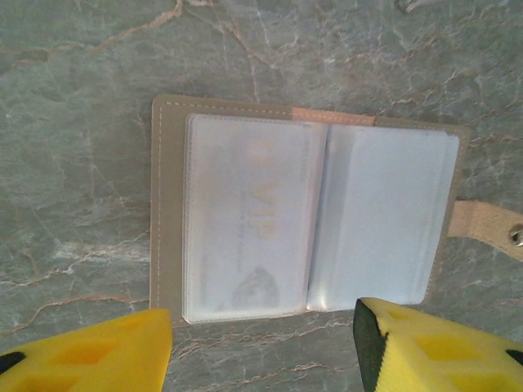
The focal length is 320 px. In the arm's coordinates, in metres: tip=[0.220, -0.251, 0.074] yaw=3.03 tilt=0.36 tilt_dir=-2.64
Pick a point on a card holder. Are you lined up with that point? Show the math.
Card holder: pixel (167, 204)
Spot straight below the gripper: (227, 246)
Gap right in the image ≈ -0.024 m
Gap up in the image ≈ 0.019 m
Image right, in the arm's axes = (cos(yaw), sin(yaw)) = (cos(3.03), sin(3.03)) = (-0.994, 0.111)
Image up, in the arm's axes = (-sin(yaw), cos(yaw)) = (-0.111, -0.994)
Move = gap right · image right + gap up · image up = -0.024 · (-0.994, 0.111) + 0.019 · (-0.111, -0.994) = (0.022, -0.022) m
New position = tip + move = (0.220, -0.251) + (0.022, -0.022) = (0.242, -0.273) m
Length of the move = √(0.022² + (-0.022)²) = 0.031 m
Lined up (within 0.02 m)? 0.031 ≥ 0.02, so no
